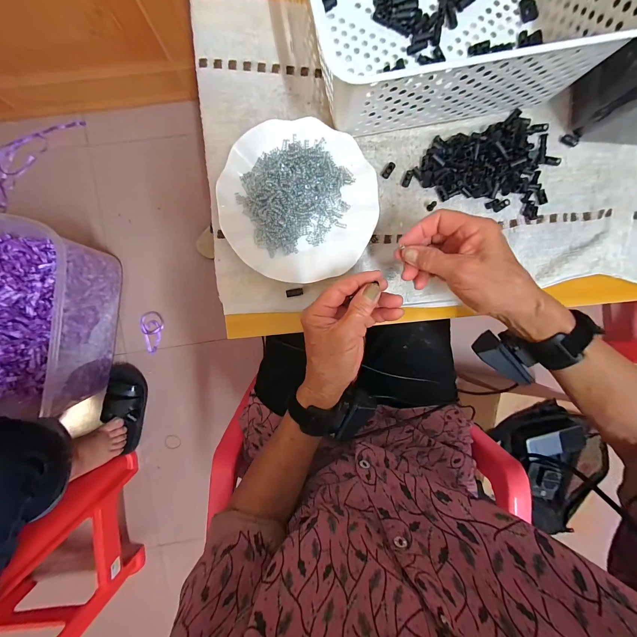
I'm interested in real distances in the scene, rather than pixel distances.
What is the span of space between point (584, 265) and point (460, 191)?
0.617 feet

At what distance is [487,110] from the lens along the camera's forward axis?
34.1cm

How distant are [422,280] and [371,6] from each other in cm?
34.2

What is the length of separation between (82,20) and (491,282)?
0.881m

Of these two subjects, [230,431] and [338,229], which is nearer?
[338,229]

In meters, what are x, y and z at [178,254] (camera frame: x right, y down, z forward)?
(-0.401, -0.184, 0.824)

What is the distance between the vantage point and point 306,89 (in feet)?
1.147

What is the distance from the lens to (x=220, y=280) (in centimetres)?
36.1

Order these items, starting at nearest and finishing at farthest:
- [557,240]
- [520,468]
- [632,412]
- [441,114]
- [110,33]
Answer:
[632,412] < [441,114] < [557,240] < [520,468] < [110,33]

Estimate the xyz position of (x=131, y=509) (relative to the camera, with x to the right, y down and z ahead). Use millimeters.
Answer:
(-555, 567, 851)

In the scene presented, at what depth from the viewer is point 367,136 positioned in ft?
1.141

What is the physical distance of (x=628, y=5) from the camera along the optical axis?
271 millimetres

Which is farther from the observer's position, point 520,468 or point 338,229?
point 520,468

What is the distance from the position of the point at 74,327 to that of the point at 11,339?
0.365 feet

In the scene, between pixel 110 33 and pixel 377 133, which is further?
pixel 110 33

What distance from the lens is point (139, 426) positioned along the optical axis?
0.829 m

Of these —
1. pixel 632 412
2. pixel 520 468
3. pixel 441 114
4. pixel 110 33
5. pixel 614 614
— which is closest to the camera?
pixel 614 614

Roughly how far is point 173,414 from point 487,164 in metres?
0.931

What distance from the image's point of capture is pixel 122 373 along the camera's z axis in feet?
2.680

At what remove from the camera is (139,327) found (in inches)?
32.37

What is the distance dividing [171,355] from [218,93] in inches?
27.61

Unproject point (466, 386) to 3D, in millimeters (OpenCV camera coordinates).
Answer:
(376, 174, 733)

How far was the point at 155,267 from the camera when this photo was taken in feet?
2.691
